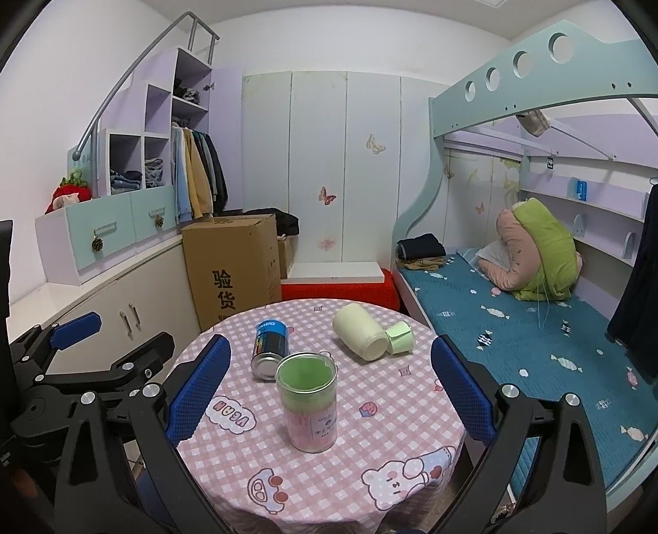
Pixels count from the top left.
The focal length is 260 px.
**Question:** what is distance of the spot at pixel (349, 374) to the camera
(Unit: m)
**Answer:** 0.431

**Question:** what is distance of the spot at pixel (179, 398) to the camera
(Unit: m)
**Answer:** 0.068

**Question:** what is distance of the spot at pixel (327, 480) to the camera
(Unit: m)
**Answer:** 0.236

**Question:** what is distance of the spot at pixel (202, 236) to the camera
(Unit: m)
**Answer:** 1.149

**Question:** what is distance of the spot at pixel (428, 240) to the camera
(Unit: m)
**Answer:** 1.677

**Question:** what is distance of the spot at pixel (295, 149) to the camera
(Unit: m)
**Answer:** 1.678

